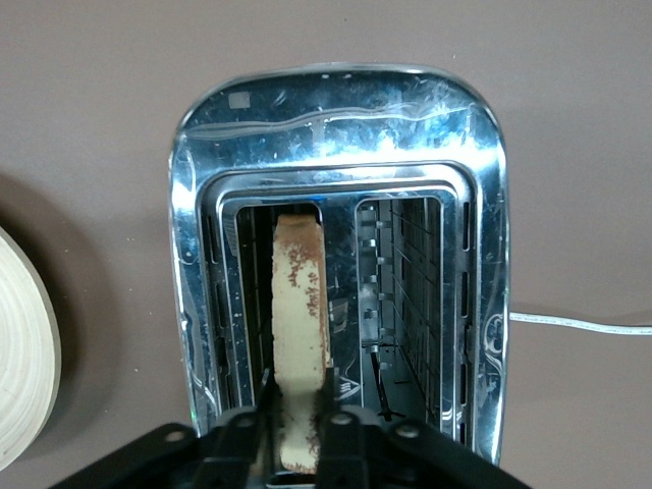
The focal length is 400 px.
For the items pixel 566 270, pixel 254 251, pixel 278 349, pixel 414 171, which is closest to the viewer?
pixel 278 349

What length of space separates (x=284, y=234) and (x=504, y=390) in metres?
0.132

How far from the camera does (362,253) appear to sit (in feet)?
0.981

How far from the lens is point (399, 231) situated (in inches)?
10.54

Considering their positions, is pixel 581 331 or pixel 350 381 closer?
pixel 350 381

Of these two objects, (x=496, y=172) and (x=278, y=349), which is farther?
(x=496, y=172)

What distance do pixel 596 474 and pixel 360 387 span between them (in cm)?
36.7

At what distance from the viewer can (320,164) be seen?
0.163m

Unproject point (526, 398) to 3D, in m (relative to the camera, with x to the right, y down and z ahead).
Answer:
(0.192, 0.148, 0.379)

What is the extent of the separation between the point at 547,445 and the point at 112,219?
46.9cm

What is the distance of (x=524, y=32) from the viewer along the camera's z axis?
1.052 ft

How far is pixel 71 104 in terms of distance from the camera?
13.17 inches

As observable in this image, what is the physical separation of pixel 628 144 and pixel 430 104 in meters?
0.280

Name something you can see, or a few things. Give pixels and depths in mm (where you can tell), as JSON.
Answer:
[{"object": "white cord", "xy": [582, 324]}, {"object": "toast", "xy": [300, 336], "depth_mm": 142}]

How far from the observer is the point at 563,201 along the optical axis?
1.130 feet

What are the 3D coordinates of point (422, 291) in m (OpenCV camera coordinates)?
(0.053, 0.026, 0.224)

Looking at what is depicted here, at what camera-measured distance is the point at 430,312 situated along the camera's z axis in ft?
0.679

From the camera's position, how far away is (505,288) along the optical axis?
17.9 cm
